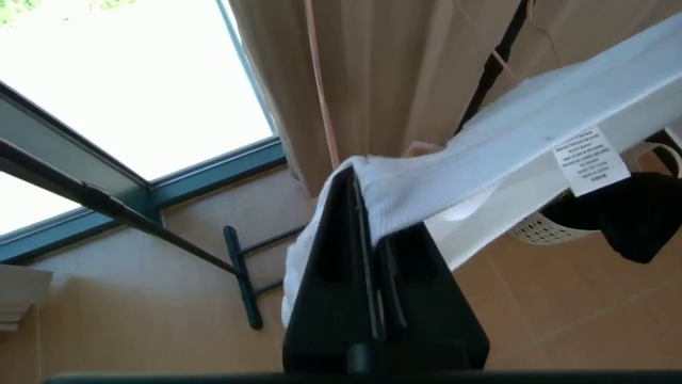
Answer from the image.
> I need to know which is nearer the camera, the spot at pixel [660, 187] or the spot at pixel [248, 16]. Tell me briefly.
That's the spot at pixel [248, 16].
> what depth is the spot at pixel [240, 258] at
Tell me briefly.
About 1.30 m.
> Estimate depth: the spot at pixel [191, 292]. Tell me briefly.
That's 1.29 m.
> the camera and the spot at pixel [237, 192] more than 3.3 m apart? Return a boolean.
false
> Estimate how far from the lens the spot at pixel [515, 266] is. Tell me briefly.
Roughly 1.23 m from the viewpoint.
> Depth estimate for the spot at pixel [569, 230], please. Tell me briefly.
I'd say 1.00 m.
